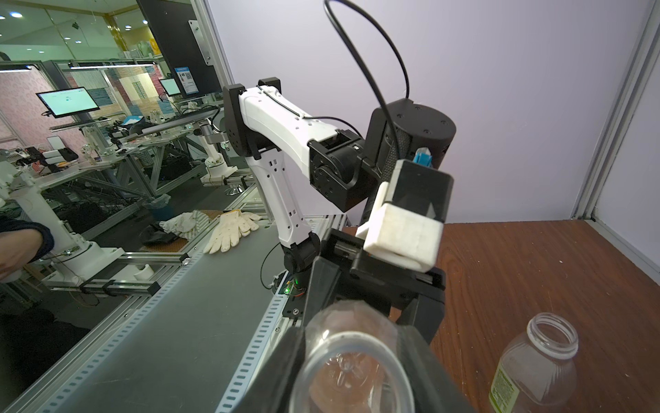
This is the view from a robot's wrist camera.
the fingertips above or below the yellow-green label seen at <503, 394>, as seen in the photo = above
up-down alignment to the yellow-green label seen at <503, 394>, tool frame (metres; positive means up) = -0.26
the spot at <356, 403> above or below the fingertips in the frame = below
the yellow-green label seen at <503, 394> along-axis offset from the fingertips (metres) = 0.11
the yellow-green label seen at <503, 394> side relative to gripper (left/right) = right
